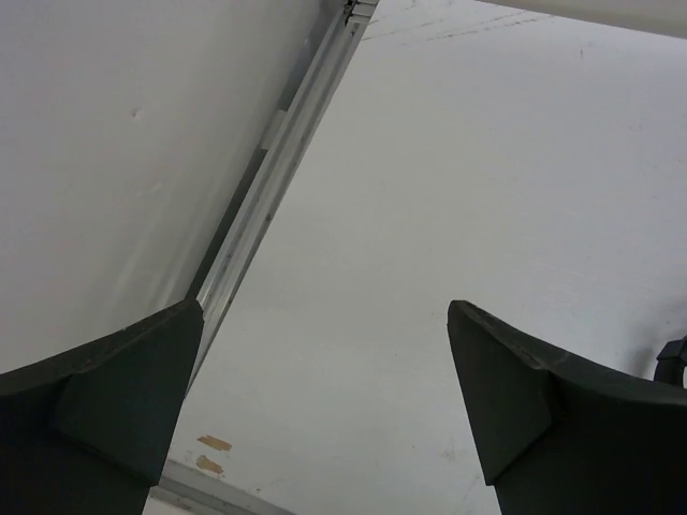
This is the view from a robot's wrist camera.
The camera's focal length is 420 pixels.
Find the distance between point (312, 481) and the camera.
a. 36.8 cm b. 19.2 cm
a.
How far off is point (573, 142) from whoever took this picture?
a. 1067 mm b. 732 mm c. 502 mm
c.
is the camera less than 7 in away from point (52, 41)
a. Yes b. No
b.
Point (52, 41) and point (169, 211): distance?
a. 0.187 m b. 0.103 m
a.
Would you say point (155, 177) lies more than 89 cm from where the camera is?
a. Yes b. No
b.
